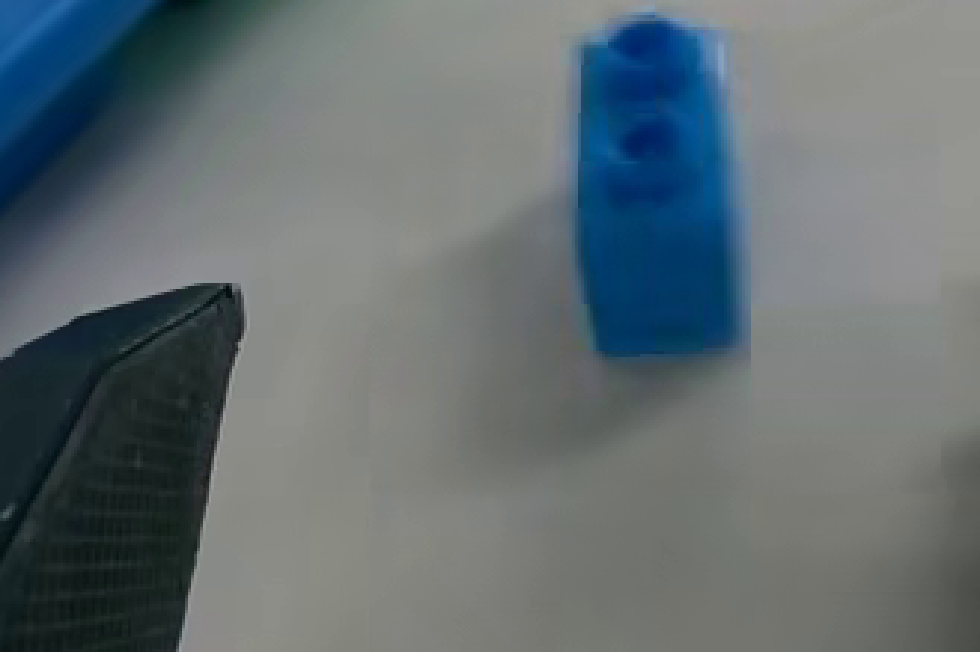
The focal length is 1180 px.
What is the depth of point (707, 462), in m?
0.12
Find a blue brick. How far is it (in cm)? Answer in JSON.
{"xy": [656, 209], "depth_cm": 11.1}
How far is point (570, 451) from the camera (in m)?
0.12
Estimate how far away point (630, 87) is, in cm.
12.1
